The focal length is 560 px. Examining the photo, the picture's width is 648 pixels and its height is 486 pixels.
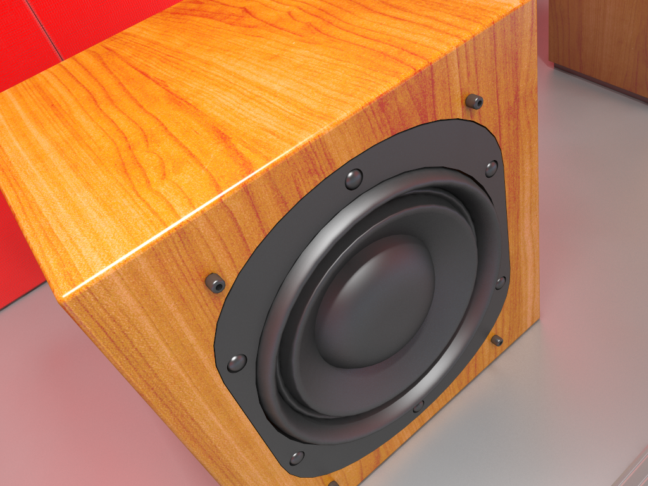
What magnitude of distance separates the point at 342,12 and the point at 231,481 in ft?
1.22

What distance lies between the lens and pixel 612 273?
0.64m

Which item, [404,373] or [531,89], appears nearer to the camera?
[531,89]

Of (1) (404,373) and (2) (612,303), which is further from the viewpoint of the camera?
(2) (612,303)

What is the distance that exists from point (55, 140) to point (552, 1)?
806 millimetres

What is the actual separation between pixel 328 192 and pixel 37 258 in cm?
17

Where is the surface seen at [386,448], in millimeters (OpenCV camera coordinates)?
(60, 197, 537)

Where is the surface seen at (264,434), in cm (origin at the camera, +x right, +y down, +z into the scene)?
(-4, 14, 42)

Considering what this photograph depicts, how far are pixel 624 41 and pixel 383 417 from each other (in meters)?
0.67

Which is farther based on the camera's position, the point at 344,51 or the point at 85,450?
the point at 85,450

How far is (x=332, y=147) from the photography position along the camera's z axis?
1.10 ft

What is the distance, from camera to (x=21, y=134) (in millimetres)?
437

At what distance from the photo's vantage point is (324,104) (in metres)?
0.35

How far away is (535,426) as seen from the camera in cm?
53

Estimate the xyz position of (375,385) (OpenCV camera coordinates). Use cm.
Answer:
(4, 12, 49)

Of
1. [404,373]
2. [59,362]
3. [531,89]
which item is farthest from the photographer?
[59,362]

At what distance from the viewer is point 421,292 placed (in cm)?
45

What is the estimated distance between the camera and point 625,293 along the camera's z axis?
0.61 m

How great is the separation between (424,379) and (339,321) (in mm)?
149

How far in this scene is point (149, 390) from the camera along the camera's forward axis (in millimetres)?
333

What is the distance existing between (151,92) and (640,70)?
718 mm

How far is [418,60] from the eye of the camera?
0.35 m

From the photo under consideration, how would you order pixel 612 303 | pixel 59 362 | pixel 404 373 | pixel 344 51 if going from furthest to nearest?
1. pixel 59 362
2. pixel 612 303
3. pixel 404 373
4. pixel 344 51
